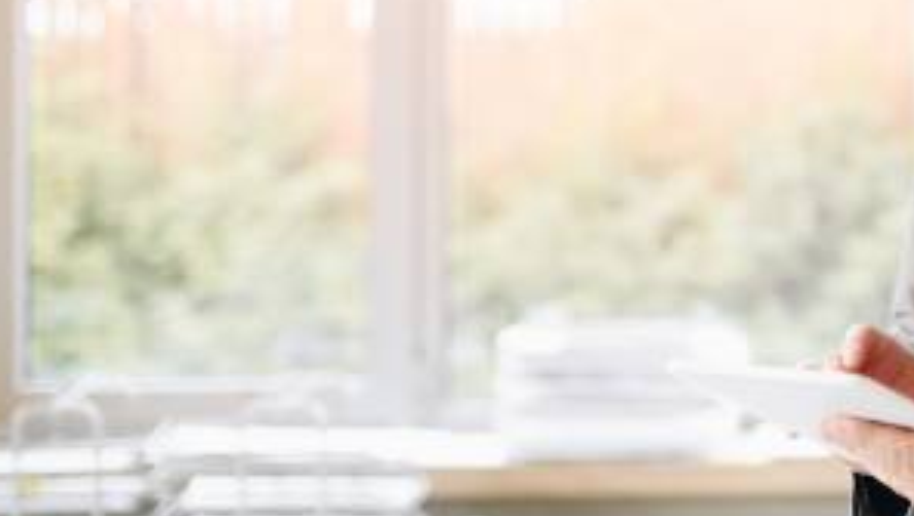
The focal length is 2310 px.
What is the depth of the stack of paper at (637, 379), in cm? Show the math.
Edge pixels: (493, 357), (751, 357)
True span ≈ 38.2 cm
Apparent span = 751 - 493 = 258 px
Distance = focal length × true span / apparent span = 2310 × 38.2 / 258 = 342.0 cm
